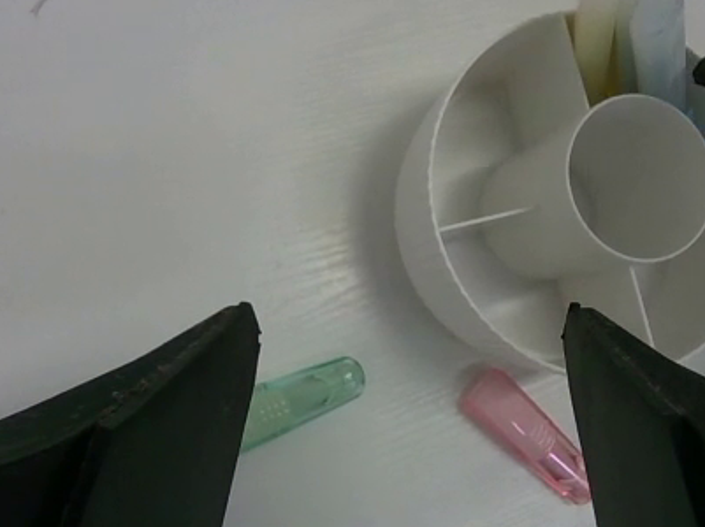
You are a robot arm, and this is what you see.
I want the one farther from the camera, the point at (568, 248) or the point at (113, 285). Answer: The point at (113, 285)
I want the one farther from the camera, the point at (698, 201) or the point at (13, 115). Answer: The point at (13, 115)
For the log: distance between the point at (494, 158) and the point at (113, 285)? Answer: 7in
